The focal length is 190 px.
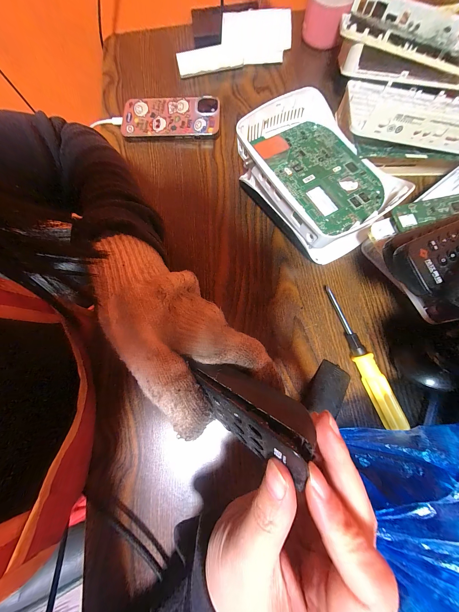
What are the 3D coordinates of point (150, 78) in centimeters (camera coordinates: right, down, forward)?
(-17.7, -51.1, 43.6)

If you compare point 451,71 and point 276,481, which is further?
point 451,71

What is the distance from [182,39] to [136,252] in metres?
0.506

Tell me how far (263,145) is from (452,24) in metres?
0.307

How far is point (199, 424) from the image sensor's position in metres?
0.103

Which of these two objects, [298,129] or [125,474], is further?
[298,129]

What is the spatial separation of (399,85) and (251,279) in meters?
0.316

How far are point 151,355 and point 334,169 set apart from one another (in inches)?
11.00

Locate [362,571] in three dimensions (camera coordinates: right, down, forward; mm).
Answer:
(48, 95, 70)

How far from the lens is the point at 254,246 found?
0.255m

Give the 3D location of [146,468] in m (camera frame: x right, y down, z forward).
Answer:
(-0.087, 0.170, 0.203)

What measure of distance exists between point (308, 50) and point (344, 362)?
482mm

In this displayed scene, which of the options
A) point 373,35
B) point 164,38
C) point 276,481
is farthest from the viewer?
point 164,38

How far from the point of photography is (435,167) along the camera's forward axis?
0.243m

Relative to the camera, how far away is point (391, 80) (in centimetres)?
24.7

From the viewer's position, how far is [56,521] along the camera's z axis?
140 mm

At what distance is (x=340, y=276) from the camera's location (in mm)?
239

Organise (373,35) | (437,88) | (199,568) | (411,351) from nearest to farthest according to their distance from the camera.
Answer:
(199,568), (411,351), (373,35), (437,88)

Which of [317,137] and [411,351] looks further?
[317,137]

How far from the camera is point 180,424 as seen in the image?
10.2 cm

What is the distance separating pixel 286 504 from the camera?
8.3 centimetres

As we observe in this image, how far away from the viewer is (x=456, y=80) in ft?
0.783

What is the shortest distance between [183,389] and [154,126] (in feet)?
1.238
